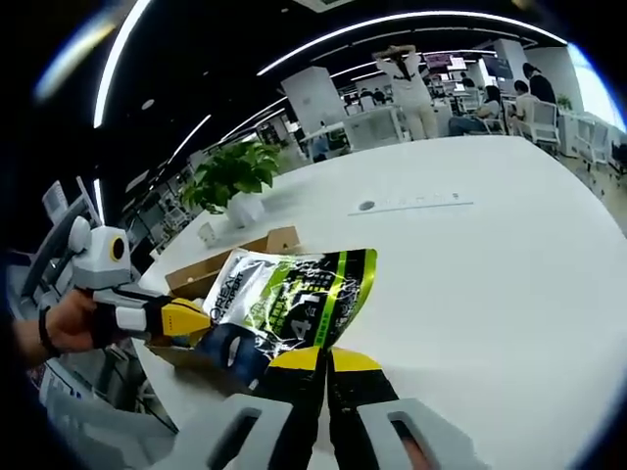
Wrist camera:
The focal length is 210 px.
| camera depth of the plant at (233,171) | 60 centimetres |
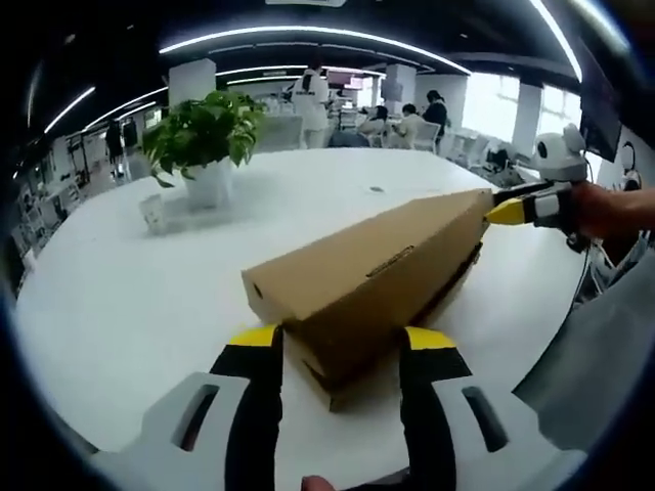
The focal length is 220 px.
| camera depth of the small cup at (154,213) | 38 centimetres |
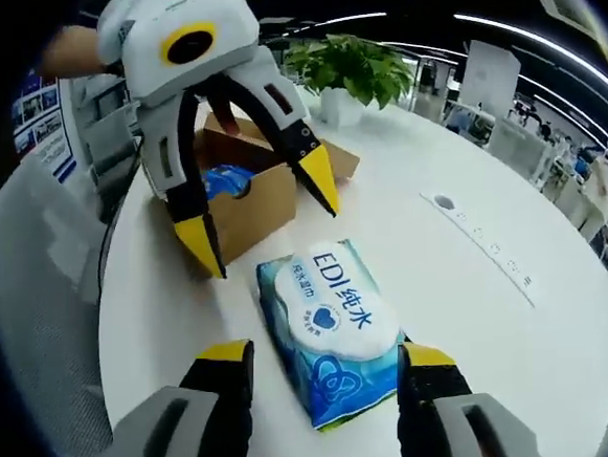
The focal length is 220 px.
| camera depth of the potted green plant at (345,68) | 49 centimetres |
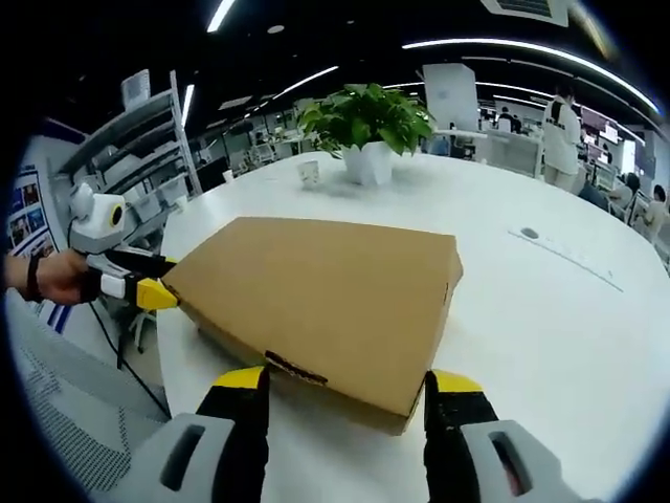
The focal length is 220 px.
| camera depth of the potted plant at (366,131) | 43 centimetres |
